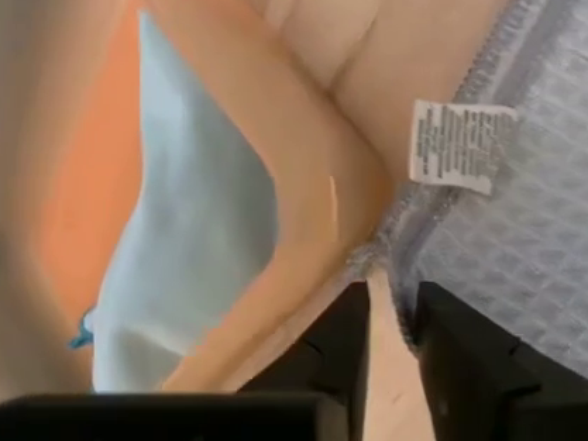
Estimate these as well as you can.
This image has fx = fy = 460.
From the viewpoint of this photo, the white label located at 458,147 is 0.125 m away.
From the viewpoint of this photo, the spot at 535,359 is 0.065 m away.
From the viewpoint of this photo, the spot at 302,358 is 0.069 m away.
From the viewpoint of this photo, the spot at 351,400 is 0.066 m away.
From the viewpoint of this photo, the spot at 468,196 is 0.127 m away.
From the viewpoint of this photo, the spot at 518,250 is 0.123 m away.
